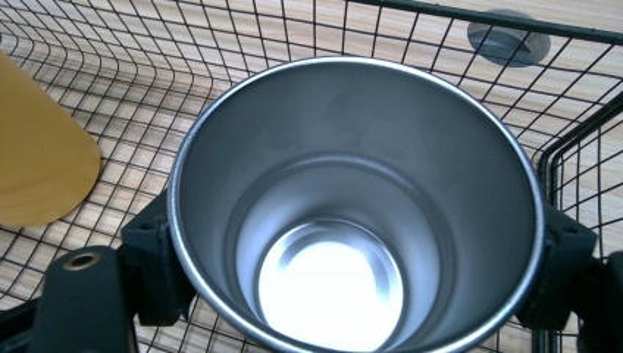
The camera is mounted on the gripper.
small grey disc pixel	(509, 37)
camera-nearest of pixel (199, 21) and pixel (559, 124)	pixel (559, 124)
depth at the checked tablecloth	not in the image
